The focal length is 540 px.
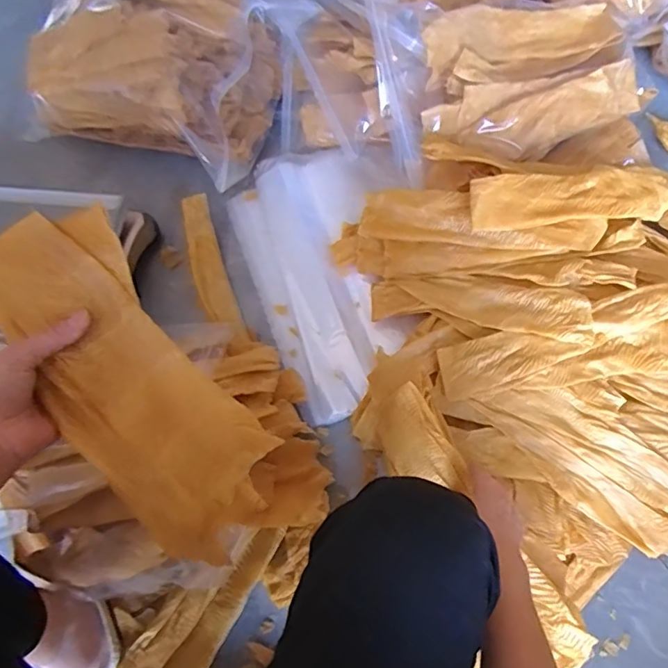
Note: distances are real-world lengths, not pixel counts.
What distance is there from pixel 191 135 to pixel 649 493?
2.626 ft

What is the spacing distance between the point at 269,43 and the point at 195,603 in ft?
2.804

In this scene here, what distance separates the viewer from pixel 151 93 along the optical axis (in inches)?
31.87

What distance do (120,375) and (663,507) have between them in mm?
624

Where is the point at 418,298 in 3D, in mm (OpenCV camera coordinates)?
(130, -52, 791)

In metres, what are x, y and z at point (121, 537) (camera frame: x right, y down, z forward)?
(-0.241, 0.238, 0.652)

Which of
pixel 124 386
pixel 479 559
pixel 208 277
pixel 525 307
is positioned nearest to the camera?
pixel 479 559

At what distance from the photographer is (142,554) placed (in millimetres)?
669

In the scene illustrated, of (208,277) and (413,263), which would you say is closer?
(413,263)

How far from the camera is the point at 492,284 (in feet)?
2.451

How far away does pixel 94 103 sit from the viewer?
91.6 centimetres

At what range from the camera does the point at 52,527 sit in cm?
62.1

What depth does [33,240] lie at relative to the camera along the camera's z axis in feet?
1.482

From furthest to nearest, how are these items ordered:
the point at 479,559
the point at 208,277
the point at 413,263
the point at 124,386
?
the point at 208,277 → the point at 413,263 → the point at 124,386 → the point at 479,559

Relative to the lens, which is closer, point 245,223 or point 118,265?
point 118,265

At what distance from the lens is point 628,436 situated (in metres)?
0.632

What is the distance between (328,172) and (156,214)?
0.310 metres

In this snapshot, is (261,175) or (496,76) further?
(261,175)

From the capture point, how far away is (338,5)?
0.873 meters

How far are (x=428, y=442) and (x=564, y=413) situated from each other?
0.198 metres

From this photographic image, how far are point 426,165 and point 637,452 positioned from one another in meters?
0.525

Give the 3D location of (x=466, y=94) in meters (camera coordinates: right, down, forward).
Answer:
(0.202, -0.356, 0.799)

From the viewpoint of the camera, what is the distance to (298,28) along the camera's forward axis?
885 mm
